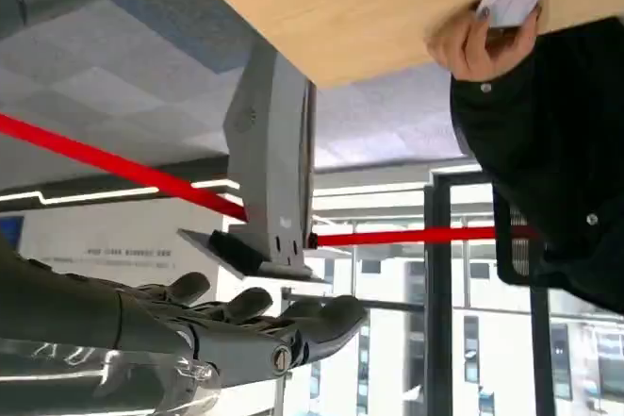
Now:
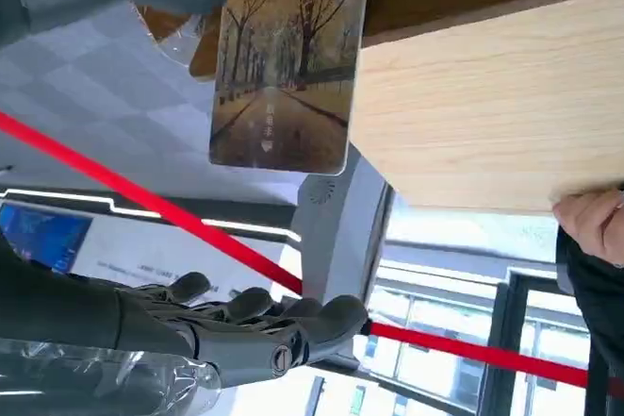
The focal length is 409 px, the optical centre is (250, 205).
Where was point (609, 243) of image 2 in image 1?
[471, 62]
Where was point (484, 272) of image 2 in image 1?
[411, 179]
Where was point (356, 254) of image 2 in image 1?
[289, 170]
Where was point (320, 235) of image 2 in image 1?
[252, 161]
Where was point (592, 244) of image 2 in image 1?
[459, 67]
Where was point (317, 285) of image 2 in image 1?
[258, 209]
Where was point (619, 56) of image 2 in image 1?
out of view
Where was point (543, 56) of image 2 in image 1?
out of view
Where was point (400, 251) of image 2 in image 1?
[332, 178]
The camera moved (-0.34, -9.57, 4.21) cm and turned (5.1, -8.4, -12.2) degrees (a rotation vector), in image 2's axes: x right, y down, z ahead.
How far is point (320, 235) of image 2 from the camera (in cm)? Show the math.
Match in image 1: (252, 161)
Lens distortion: small
Corrected for the turn = (252, 161) rotated by (-5.1, 8.4, 12.2) degrees = (317, 205)
Shift in y = 205 - 235 = -30 px
Pixels from centre = 205 - 205 = 0 px
Depth = (focal length * move down - pixels from centre * move ahead) / shift = (409 * (-9.57) - 0 * 4.21) / (-30) = (-3914.13 - 0) / (-30) = -3914.13 / (-30) = 130.5 cm
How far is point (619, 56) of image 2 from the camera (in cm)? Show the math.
Match in image 1: out of view, so can't triangulate
Depth by eye ~ 25.3 cm
